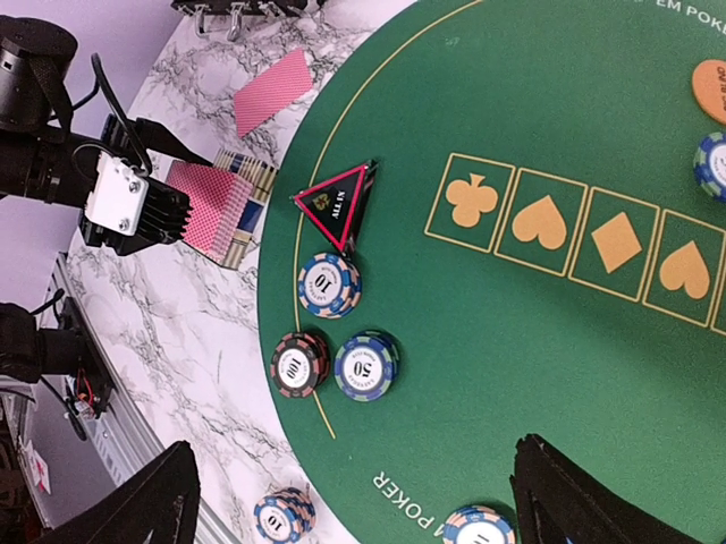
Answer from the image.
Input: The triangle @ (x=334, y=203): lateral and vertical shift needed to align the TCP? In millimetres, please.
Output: Left by 13 millimeters, up by 13 millimeters
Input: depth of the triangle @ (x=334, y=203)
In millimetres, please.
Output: 260 millimeters
